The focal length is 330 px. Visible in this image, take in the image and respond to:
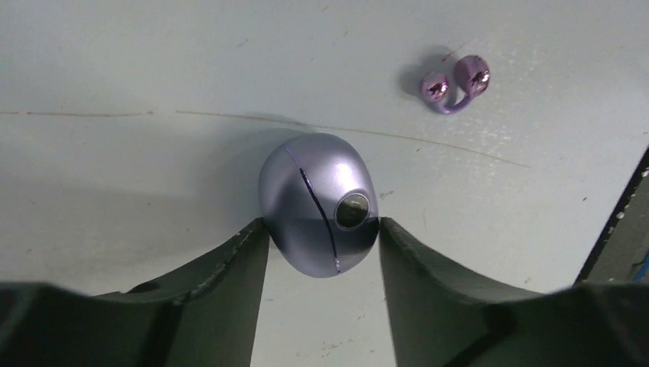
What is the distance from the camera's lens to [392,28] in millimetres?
138

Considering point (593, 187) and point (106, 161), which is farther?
point (593, 187)

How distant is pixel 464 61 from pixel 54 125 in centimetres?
16.2

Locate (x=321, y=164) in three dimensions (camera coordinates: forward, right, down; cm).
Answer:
(12.5, -0.2, -0.8)

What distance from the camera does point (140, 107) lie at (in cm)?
12.0

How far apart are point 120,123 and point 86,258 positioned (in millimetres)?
59

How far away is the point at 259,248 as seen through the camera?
0.417ft

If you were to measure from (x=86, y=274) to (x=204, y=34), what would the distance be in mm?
109

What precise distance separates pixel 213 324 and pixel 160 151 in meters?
0.078

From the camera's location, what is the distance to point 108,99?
11.6 centimetres

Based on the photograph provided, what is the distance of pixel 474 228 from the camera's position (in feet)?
0.638

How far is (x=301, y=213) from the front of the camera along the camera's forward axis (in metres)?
0.127

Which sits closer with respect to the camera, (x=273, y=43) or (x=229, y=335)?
(x=229, y=335)

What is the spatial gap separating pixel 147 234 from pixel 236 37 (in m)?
0.088

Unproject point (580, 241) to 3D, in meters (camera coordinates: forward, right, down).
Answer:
(0.232, 0.180, 0.041)

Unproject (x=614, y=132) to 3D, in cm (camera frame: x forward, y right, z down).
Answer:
(20.2, 17.8, -3.2)

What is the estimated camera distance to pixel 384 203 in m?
0.168

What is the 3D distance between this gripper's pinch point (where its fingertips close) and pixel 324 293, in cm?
5.0

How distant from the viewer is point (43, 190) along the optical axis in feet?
0.395

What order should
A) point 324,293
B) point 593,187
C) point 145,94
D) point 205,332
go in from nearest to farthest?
point 205,332
point 145,94
point 324,293
point 593,187

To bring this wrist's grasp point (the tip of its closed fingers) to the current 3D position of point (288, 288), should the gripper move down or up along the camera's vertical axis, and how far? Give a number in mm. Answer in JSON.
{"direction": "down", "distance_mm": 35}

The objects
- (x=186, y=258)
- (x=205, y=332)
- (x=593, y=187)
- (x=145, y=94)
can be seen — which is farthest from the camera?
(x=593, y=187)

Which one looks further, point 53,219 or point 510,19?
point 510,19

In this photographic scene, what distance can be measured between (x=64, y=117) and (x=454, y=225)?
0.187m

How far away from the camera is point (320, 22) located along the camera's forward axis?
5.06 inches

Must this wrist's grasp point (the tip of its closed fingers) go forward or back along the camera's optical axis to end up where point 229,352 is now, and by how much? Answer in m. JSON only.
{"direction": "back", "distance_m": 0.060}

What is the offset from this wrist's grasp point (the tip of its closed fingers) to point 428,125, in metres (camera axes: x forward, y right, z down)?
(0.010, 0.051, -0.048)
